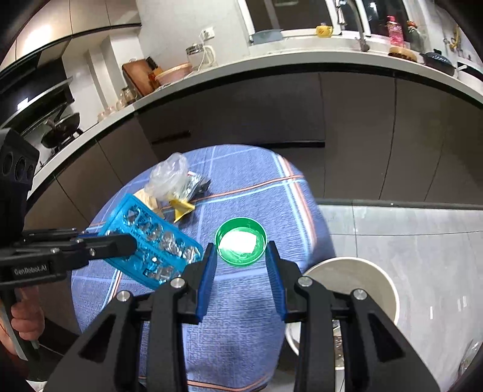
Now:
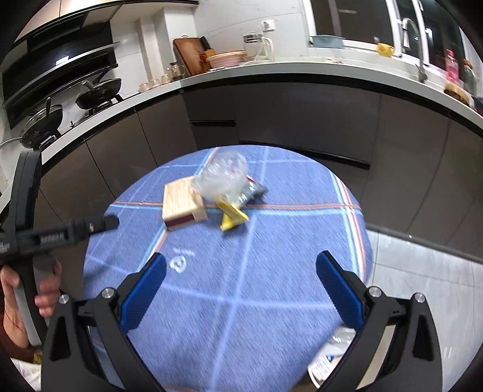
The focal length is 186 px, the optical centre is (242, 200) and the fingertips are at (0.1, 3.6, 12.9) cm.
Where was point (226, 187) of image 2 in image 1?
[171, 185]
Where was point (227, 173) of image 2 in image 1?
[169, 172]
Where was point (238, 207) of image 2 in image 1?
[185, 201]
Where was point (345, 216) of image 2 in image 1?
[287, 186]
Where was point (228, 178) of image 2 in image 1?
[170, 176]
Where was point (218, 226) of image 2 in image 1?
[173, 221]
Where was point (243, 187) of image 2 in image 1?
[187, 182]
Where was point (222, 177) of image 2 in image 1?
[164, 177]
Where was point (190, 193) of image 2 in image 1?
[147, 199]
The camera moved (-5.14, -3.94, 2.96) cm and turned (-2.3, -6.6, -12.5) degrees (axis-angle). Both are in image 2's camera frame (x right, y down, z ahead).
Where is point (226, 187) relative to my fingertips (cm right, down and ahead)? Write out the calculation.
Same point in image 1: (171, 185)
Lens distortion: too large to triangulate
Depth by eye: about 27.2 cm
Right of the camera = (x - centre x) * depth / focal length = (226 - 242) * 27.2 / 186 = -2.3 cm
Down from the camera = (y - centre y) * depth / focal length = (187 - 200) * 27.2 / 186 = -1.9 cm
Offset = (right, down, depth) - fingertips = (-2.3, -1.9, 27.2) - (0.1, 3.6, 12.9) = (-2.4, -5.5, 14.3) cm
Between the fingers? no
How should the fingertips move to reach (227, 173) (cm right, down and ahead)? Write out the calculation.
Same point in image 1: (169, 172)
Lens distortion: too large to triangulate
Depth by eye: about 26.7 cm
Right of the camera = (x - centre x) * depth / focal length = (227 - 242) * 26.7 / 186 = -2.2 cm
Down from the camera = (y - centre y) * depth / focal length = (173 - 200) * 26.7 / 186 = -3.9 cm
Offset = (right, down, depth) - fingertips = (-2.2, -3.9, 26.7) - (0.1, 3.6, 12.9) = (-2.3, -7.5, 13.8) cm
Between the fingers? no
